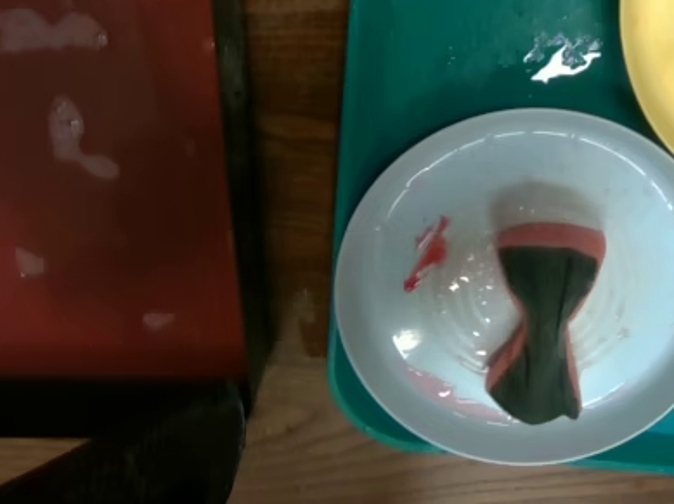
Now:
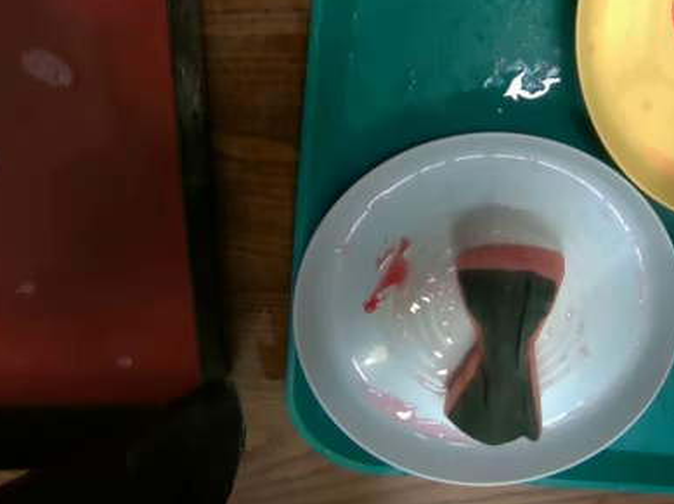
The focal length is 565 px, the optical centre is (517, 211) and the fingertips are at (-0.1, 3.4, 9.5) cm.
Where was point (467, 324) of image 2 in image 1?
[507, 304]
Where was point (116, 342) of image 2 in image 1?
[163, 317]
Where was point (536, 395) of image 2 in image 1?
[573, 376]
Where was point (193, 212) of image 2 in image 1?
[236, 190]
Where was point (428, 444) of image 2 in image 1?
[467, 423]
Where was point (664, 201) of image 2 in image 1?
out of view
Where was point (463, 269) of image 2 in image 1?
[503, 248]
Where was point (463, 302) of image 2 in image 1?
[504, 281]
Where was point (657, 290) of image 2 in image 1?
out of view
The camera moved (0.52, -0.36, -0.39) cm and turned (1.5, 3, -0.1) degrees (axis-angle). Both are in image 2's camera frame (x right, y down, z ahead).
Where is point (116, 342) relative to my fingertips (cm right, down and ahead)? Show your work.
In image 1: (163, 317)
Lens distortion: small
Without the rotation = (163, 317) rotated by (-1.5, -3, 0.1) degrees = (118, 336)
Disparity in y = 336 - 342 = -6 px, too small to triangulate
Depth: about 27.4 cm
Right of the camera: about -19.7 cm
Down from the camera: about 6.4 cm
From the fingertips = (right, down, depth) - fingertips = (-19.7, 6.4, 27.4) - (-0.1, 3.4, 9.5) = (-19.6, 3.0, 17.9) cm
Between the fingers? no
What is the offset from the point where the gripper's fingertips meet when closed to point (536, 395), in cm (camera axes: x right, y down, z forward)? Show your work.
In image 1: (573, 376)
Lens distortion: small, but the parallax is too slight for a reliable depth
Depth: about 27.8 cm
Right of the camera = (x - centre x) * depth / focal length = (536 - 517) * 27.8 / 565 = 0.9 cm
Down from the camera = (y - centre y) * depth / focal length = (395 - 211) * 27.8 / 565 = 9.1 cm
From the fingertips = (right, down, depth) - fingertips = (0.9, 9.1, 27.8) - (-0.1, 3.4, 9.5) = (1.0, 5.7, 18.3) cm
Between the fingers? no
